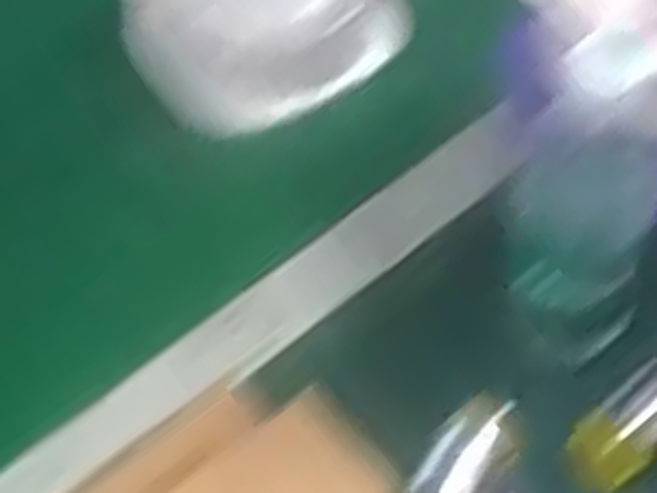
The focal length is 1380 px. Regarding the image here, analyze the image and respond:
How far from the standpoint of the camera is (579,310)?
626 mm

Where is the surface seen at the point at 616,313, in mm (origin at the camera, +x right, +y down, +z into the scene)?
(129, 30, 620)

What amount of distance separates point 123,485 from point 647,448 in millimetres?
242

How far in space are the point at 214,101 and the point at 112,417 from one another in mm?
218

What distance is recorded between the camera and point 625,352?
62.2 cm

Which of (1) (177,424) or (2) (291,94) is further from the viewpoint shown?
(2) (291,94)

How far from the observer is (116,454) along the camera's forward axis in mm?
652

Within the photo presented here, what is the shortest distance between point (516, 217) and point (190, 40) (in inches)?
9.89

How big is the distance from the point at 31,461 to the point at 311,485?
0.435 ft

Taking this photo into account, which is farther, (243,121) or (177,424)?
(243,121)

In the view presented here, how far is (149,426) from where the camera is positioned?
2.162 ft

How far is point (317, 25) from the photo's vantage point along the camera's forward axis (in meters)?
0.79

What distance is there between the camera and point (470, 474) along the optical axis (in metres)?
0.60

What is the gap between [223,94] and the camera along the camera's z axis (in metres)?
0.79

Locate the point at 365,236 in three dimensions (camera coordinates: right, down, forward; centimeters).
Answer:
(1.8, -0.5, 69.0)

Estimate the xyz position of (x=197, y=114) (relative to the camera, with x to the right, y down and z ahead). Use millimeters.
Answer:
(-77, -77, 805)

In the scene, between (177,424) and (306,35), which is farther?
(306,35)

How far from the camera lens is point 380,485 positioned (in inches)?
25.06

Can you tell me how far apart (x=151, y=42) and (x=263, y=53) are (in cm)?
6.9

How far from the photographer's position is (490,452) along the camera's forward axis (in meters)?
0.61

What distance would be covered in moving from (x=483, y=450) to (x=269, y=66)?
0.28 m
